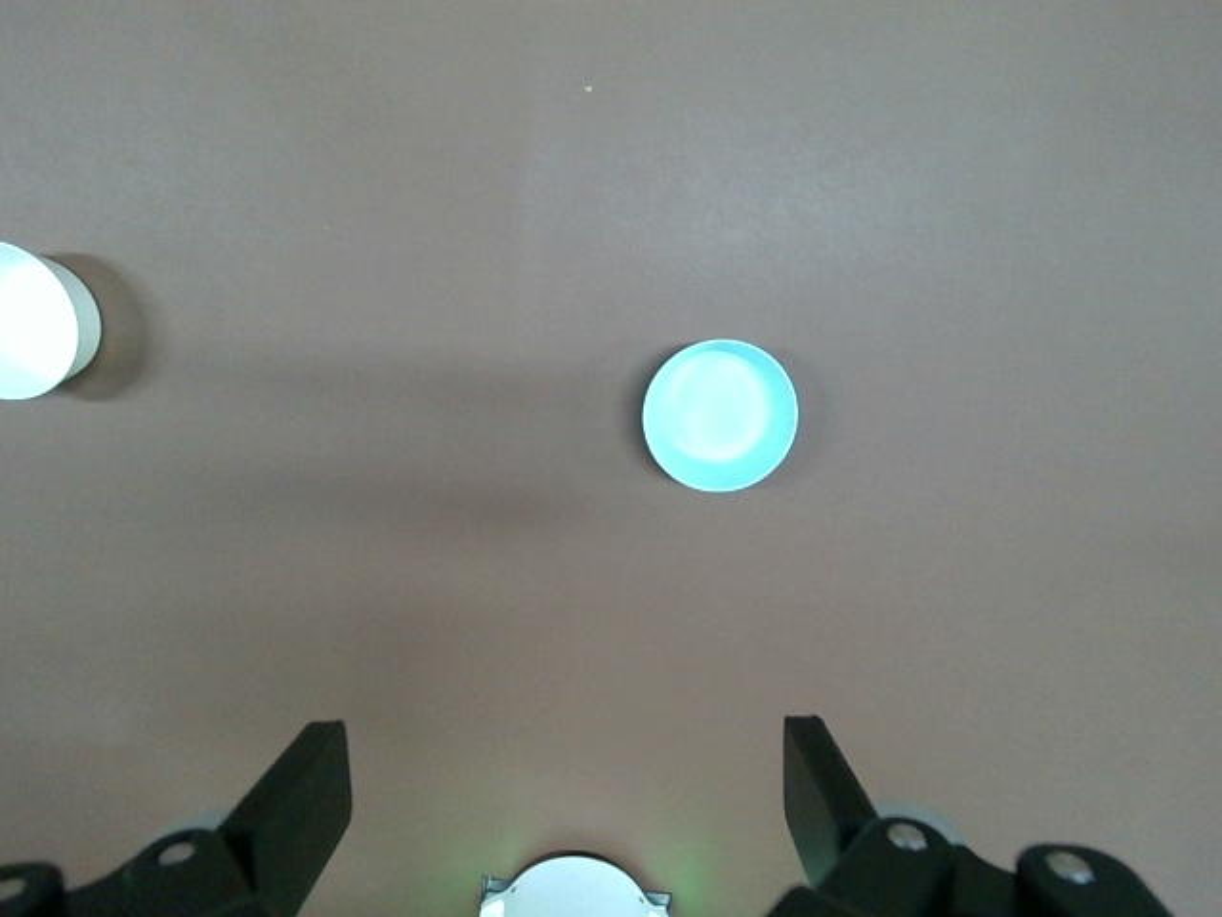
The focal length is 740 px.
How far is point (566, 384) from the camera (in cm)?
61.0
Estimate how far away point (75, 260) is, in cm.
59.4
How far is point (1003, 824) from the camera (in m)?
0.699
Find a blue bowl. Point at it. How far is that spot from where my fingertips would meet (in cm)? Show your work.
Where the fingertips would meet: pixel (567, 730), depth ≈ 16.4 cm
Blue bowl: pixel (720, 417), depth ≈ 60.7 cm
Forward = object depth - fingertip depth = 60.7 - 16.4 = 44.3 cm
Right of the fingertips ≈ 9.7 cm
Down from the fingertips ≈ -9.6 cm
Straight-line distance = sqrt(forward^2 + right^2 + down^2) = sqrt(44.3^2 + 9.7^2 + (-9.6)^2) = 46.4 cm
